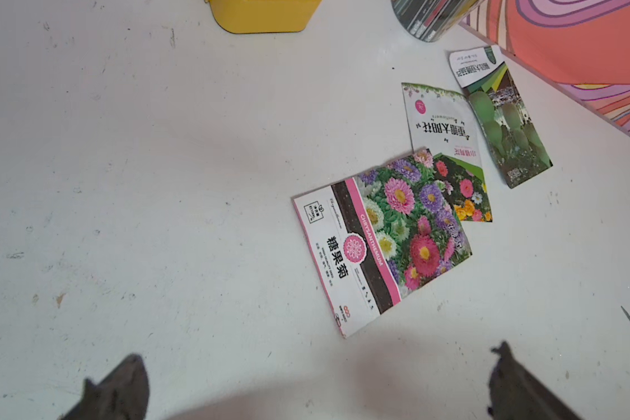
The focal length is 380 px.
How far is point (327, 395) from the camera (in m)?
0.283
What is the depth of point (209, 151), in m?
0.297
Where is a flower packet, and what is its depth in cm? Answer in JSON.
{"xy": [385, 235], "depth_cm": 35.2}
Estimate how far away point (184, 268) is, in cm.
26.4
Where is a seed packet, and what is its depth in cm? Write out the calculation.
Pixel: (441, 116)
Endpoints: (437, 88), (459, 218)
Span in pixels = sqrt((459 - 437)**2 + (218 - 88)**2) = 132 px
True span ~ 14.6 cm
Depth = focal length * true span / span in pixels = 380 * 14.6 / 132 = 42.0 cm
